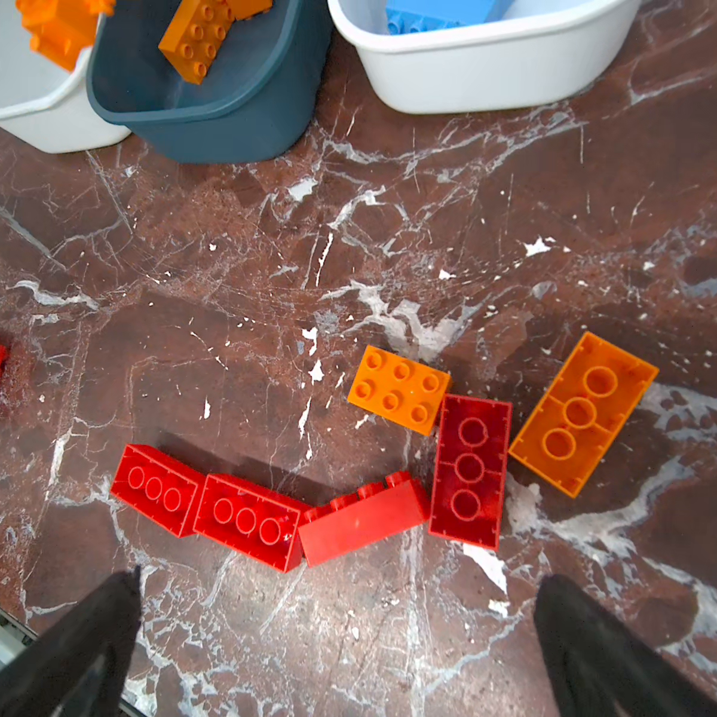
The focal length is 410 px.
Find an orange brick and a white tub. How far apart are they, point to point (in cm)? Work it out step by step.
Orange brick: pixel (587, 404), depth ≈ 18.2 cm
White tub: pixel (523, 61), depth ≈ 20.0 cm
Difference across the image ≈ 15.9 cm
Depth difference = 20.0 − 18.2 = 1.8 cm
Straight-line distance = √(difference across the image² + depth difference²) = √(15.9² + 1.8²) = 16.0 cm
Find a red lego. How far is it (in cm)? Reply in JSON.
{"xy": [475, 419], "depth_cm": 19.7}
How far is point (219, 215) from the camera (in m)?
0.307
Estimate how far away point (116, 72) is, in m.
0.299
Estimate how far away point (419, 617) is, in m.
0.209
